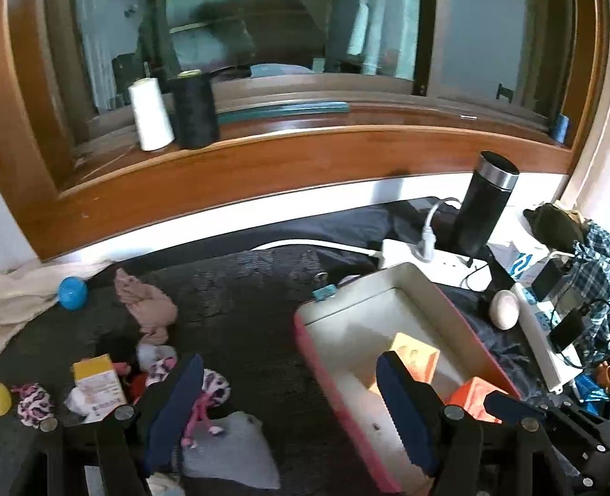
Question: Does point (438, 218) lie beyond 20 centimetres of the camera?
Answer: yes

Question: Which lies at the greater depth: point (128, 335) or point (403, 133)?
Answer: point (403, 133)

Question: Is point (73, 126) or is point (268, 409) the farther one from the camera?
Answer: point (73, 126)

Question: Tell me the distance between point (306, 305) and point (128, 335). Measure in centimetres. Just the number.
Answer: 24.9

